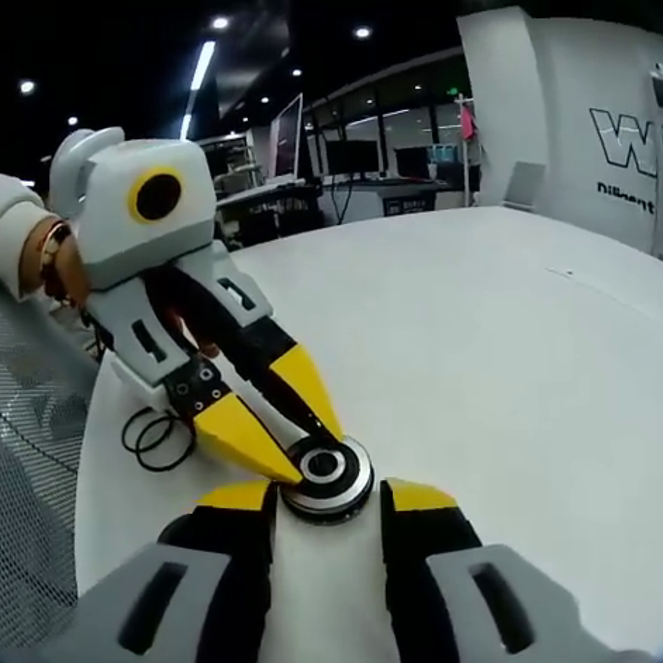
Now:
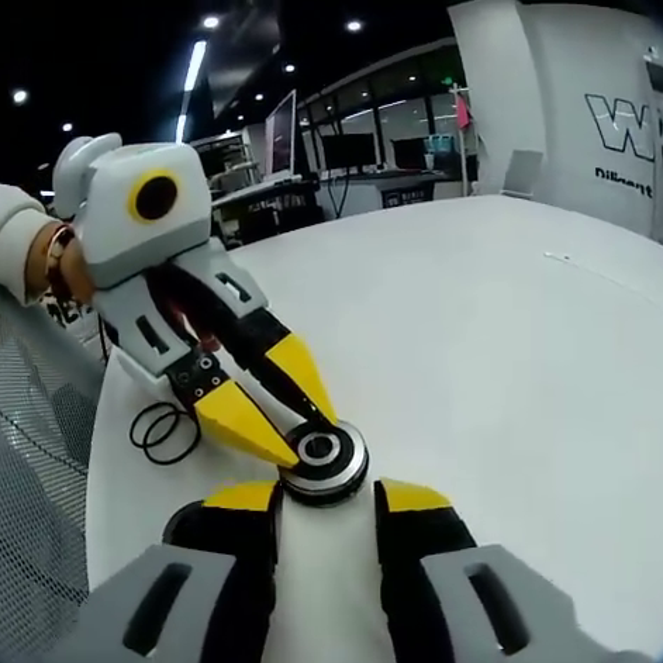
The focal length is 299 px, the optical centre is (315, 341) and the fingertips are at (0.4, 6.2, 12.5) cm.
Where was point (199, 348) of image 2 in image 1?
[198, 357]
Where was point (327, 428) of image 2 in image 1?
[332, 445]
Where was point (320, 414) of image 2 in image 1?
[325, 431]
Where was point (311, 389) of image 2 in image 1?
[317, 404]
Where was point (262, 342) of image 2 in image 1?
[266, 354]
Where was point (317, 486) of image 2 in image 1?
[320, 504]
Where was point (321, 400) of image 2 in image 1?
[327, 416]
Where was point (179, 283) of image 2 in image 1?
[179, 287]
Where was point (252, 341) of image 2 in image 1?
[256, 351]
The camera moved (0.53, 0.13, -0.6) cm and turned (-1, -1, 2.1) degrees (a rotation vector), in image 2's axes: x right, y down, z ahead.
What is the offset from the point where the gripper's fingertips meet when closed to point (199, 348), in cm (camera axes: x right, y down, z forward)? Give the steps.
In image 1: (198, 357)
Lens distortion: small
Corrected for the turn = (198, 357) rotated by (1, 1, -2.1) degrees = (205, 356)
Parallax in y = 356 - 348 = 8 px, too small to triangulate
Estimated depth ≈ 13.2 cm
Right of the camera ≈ -5.4 cm
Down from the camera ≈ 0.3 cm
From the fingertips = (right, down, depth) - fingertips = (-5.4, 0.3, 13.2) - (0.4, 6.2, 12.5) = (-5.8, -5.9, 0.7) cm
Between the fingers? no
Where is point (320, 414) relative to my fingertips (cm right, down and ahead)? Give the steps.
In image 1: (325, 431)
Lens distortion: small
Corrected for the turn = (325, 431) rotated by (1, 1, -2.1) degrees = (333, 425)
Parallax in x = 333 - 320 = 13 px
Pixels from centre = 333 - 315 = 18 px
Depth = (focal length · move right - pixels from centre · move ahead) / parallax = (299 · 0.53 - 18 · (-0.6)) / 13 = (158.47 - (-10.8)) / 13 = 169.27 / 13 = 13.0 cm
Right of the camera = (x - centre x) · depth / focal length = (320 - 315) · 13.0 / 299 = 0.2 cm
Down from the camera = (y - centre y) · depth / focal length = (414 - 341) · 13.0 / 299 = 3.2 cm
From the fingertips = (right, down, depth) - fingertips = (0.2, 3.2, 13.0) - (0.4, 6.2, 12.5) = (-0.2, -3.0, 0.5) cm
Between the fingers? no
